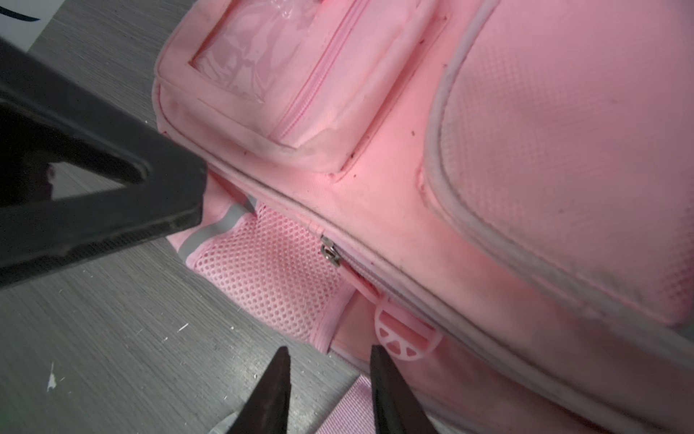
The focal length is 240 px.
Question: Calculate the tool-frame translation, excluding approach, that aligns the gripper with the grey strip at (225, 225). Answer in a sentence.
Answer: It's 5.8 cm to the left and 2.3 cm up.

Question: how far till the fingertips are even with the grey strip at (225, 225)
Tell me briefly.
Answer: About 5.9 cm, forward only.

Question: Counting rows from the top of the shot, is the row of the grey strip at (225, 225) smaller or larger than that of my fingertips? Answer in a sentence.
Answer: The row number is smaller for the grey strip at (225, 225).

